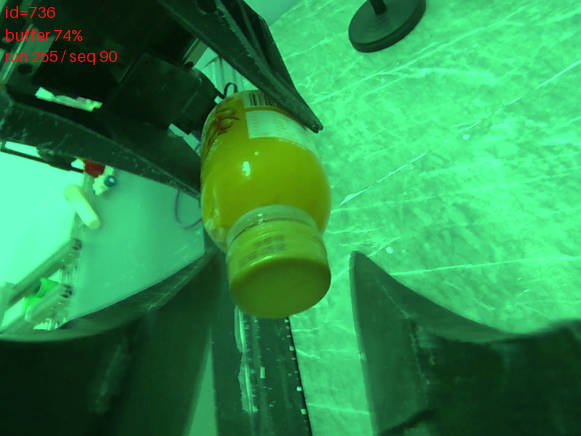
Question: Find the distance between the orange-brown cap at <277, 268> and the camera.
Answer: 12.2 centimeters

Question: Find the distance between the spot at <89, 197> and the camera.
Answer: 91.1 centimeters

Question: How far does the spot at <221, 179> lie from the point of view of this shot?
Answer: 14.6 centimeters

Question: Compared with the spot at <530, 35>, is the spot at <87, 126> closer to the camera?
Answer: Yes

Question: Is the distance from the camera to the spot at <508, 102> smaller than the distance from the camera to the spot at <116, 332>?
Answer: No

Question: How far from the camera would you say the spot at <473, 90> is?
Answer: 38.8 centimeters

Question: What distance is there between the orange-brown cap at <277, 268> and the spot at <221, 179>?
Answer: 4.7 centimeters

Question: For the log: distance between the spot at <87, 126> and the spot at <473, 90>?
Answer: 37.8 centimeters

